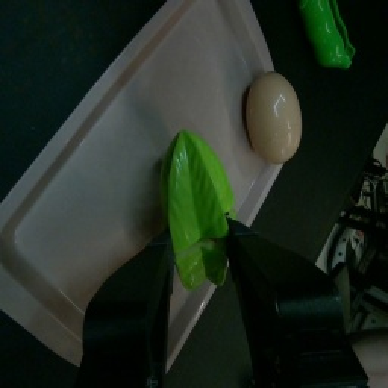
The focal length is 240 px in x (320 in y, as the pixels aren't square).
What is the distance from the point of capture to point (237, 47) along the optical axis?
187 mm

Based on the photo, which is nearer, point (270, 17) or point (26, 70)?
point (26, 70)

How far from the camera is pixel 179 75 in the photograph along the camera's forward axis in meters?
0.159

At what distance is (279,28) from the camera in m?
0.216

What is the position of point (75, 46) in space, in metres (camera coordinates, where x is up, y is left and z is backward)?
(0.063, 0.067, -0.131)

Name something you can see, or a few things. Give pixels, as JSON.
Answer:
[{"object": "starfruit", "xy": [194, 205]}, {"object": "plate", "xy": [91, 168]}]

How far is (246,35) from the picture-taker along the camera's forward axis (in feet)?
0.610

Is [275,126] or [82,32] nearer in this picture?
[82,32]

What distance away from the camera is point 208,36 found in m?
0.169

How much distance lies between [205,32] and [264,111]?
0.203 ft

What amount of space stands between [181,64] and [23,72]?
8.9 centimetres

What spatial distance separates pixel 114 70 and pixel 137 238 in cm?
8.1

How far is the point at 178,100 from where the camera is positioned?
16.1cm

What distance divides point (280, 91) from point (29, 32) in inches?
6.44

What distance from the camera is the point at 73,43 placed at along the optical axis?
0.130 metres

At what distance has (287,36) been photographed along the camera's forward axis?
0.223 metres

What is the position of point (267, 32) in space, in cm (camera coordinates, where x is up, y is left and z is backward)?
(10.8, -6.4, -20.8)
